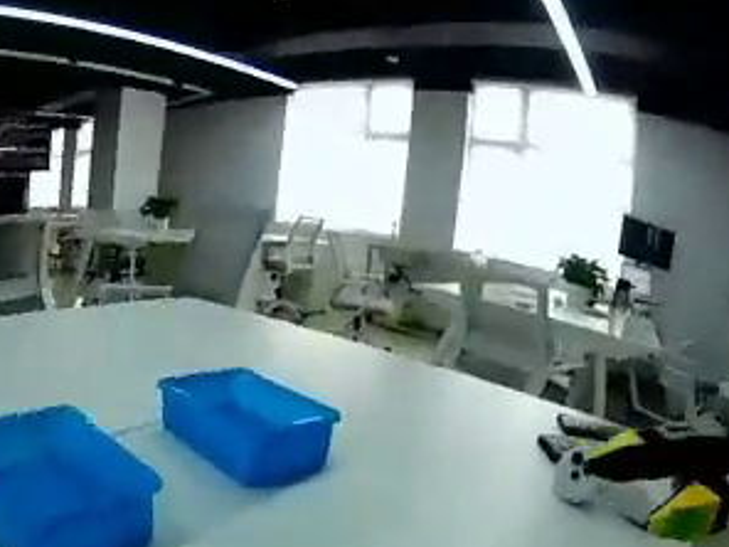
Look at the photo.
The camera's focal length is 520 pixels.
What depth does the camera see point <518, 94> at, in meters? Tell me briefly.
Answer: About 4.70 metres.
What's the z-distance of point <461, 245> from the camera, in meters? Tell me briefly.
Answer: Roughly 4.99 metres.
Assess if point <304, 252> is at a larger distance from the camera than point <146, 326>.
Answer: Yes.
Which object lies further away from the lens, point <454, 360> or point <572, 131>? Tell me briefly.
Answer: The farther one is point <572, 131>.
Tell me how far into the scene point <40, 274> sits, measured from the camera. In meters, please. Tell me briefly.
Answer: It's 2.07 metres away.
